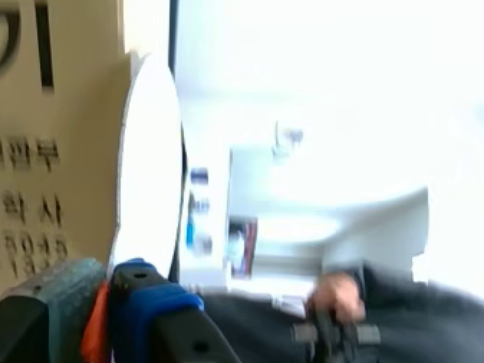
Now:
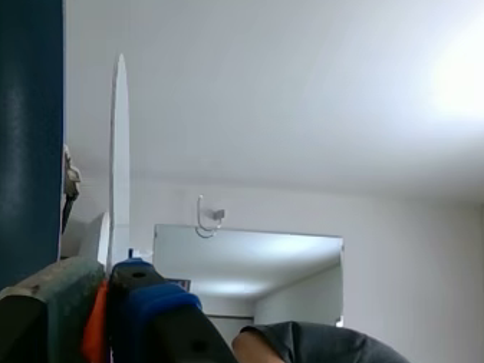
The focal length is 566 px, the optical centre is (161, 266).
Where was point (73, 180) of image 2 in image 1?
hidden
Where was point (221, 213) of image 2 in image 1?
[300, 135]
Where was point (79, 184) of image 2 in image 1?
hidden
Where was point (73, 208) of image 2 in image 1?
hidden
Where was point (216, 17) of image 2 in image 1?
out of view
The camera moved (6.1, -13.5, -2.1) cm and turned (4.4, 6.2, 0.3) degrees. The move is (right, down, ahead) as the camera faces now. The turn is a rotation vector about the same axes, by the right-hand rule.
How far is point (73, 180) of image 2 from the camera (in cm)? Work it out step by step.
In image 1: hidden, so can't triangulate
Depth by eye: about 231.1 cm
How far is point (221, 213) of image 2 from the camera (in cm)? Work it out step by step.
In image 1: (300, 135)
Lens distortion: small
Corrected for the turn = (300, 135) rotated by (-4.4, -6.2, -0.3) degrees = (234, 182)
Parallax in y = 182 - 213 = -31 px
Pixels from centre = 182 - 266 = -84 px
Depth = (focal length * move down - pixels from centre * move ahead) / parallax = (566 * (-13.5) - (-84) * (-2.1)) / (-31) = (-7641 - 176.4) / (-31) = -7817.4 / (-31) = 252.2 cm
